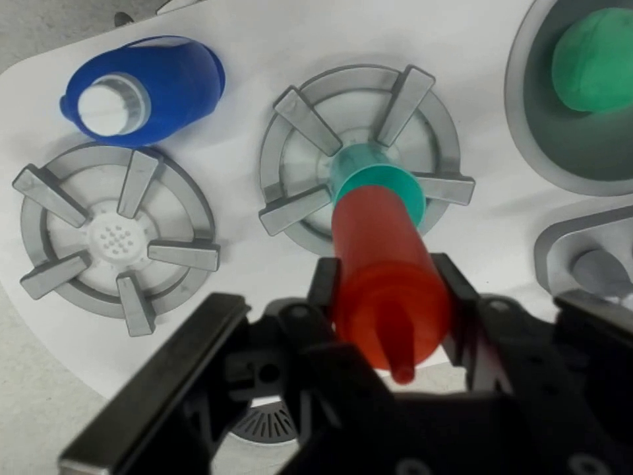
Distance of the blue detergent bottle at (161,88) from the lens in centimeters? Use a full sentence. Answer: The camera's distance to the blue detergent bottle at (161,88) comes out to 21.0 centimeters.
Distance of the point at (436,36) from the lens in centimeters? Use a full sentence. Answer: The camera's distance to the point at (436,36) comes out to 29.9 centimeters.
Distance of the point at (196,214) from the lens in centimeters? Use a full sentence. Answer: The camera's distance to the point at (196,214) comes out to 32.2 centimeters.
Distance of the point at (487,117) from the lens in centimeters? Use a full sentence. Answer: The camera's distance to the point at (487,117) comes out to 31.9 centimeters.
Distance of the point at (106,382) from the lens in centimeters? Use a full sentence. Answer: The camera's distance to the point at (106,382) comes out to 38.6 centimeters.
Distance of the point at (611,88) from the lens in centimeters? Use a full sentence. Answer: The camera's distance to the point at (611,88) comes out to 30.2 centimeters.
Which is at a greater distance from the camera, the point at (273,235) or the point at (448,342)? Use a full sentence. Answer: Checking the point at (273,235) against the point at (448,342), the farther from the camera turns out to be the point at (273,235).
